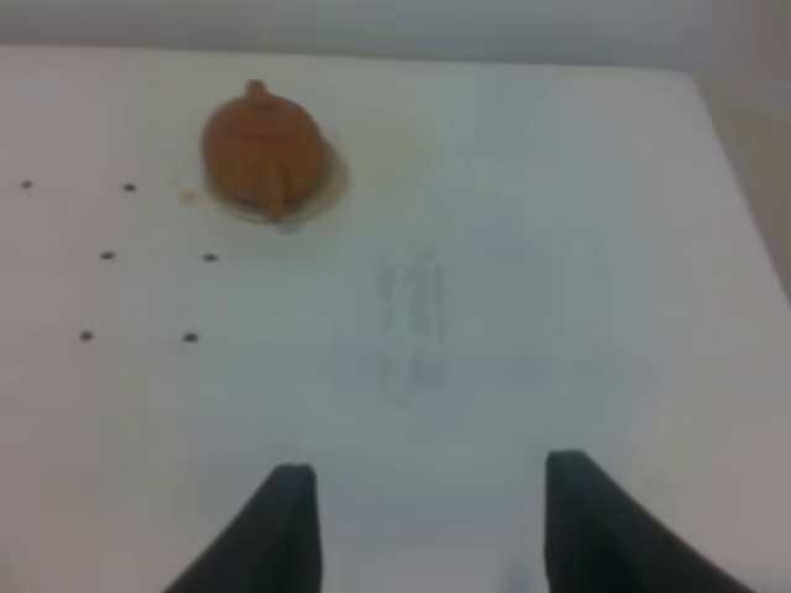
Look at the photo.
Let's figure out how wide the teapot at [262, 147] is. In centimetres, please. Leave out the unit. 9.0
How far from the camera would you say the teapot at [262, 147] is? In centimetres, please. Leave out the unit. 52.9
